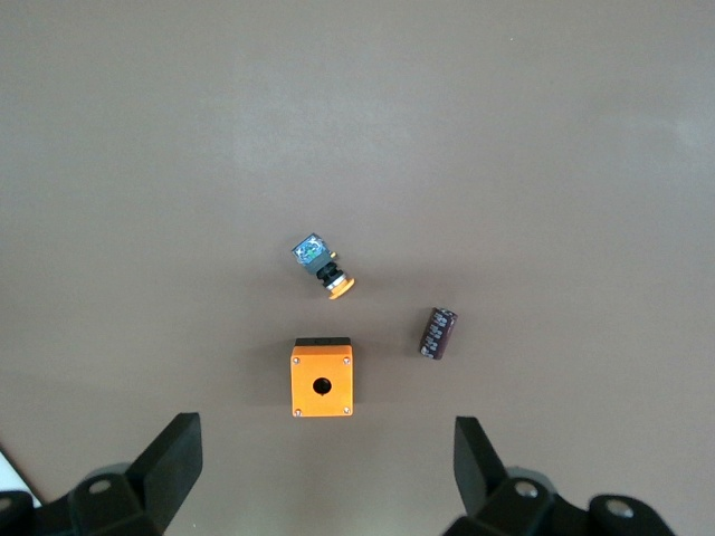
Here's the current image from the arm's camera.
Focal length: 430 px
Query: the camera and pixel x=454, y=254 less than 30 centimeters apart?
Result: No.
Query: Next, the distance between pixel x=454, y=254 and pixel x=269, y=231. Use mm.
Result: ~234 millimeters.
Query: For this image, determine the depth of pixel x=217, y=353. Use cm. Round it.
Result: ~56 centimeters.
